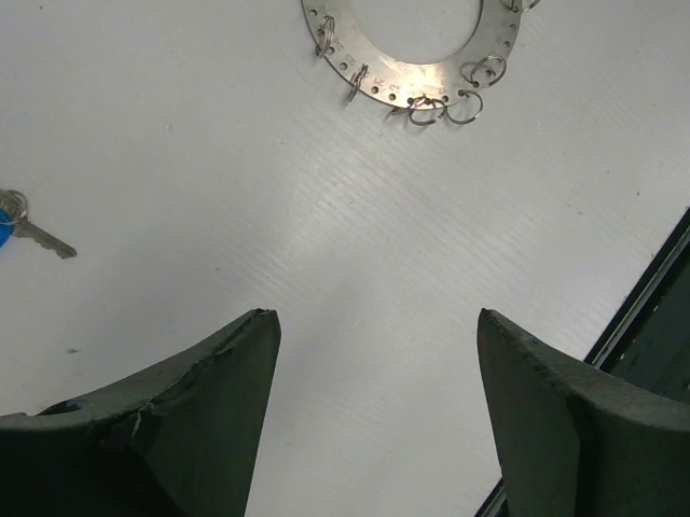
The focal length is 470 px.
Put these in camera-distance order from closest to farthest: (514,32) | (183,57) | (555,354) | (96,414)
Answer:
(96,414) < (555,354) < (183,57) < (514,32)

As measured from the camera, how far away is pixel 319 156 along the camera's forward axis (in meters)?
0.282

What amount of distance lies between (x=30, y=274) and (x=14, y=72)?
0.346ft

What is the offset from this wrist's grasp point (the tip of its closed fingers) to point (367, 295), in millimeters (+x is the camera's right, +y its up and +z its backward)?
(4, -4, -143)

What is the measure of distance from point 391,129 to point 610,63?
163mm

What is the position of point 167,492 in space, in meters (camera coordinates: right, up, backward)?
(-0.028, -0.038, -0.077)

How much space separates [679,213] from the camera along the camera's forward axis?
323mm

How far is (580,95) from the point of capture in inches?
11.97

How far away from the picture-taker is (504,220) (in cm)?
30.2

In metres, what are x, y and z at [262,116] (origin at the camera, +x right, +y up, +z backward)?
(-0.047, 0.082, -0.275)

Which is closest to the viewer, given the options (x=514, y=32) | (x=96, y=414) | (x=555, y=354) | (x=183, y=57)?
(x=96, y=414)

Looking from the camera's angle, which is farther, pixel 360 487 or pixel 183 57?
pixel 360 487

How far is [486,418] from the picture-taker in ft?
1.021

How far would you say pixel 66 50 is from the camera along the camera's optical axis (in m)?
0.258

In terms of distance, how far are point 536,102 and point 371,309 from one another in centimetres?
17.4

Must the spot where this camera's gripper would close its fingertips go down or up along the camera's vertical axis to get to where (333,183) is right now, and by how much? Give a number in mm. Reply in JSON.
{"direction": "up", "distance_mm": 65}

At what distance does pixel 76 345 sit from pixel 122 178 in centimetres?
9.6

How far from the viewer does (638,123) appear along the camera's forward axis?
1.025ft

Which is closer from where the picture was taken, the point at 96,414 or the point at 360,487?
the point at 96,414

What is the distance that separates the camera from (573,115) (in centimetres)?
30.5

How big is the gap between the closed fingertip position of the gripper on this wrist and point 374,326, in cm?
14.8

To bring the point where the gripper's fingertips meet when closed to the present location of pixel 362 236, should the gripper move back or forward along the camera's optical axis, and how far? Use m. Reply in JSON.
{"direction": "forward", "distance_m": 0.140}

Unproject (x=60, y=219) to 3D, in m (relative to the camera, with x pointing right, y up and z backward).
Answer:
(-0.153, 0.021, -0.264)

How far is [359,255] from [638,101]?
22.5 cm

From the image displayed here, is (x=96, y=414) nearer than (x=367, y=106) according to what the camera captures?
Yes

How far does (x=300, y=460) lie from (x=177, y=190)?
0.179 m

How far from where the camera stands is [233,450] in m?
0.109
